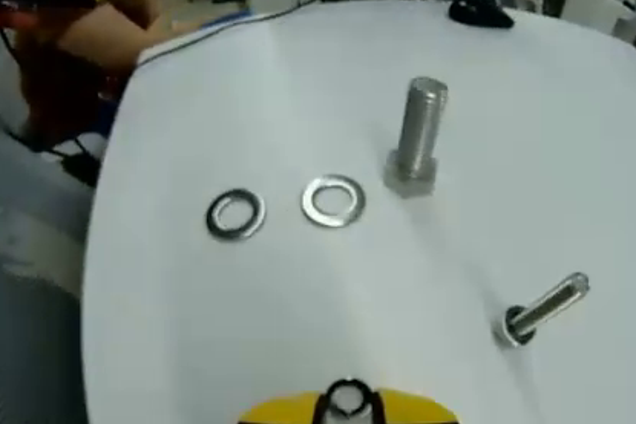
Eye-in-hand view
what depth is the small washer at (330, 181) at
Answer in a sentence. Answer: The depth of the small washer at (330, 181) is 19.0 centimeters.
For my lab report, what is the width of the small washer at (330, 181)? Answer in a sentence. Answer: The width of the small washer at (330, 181) is 3.5 centimeters.
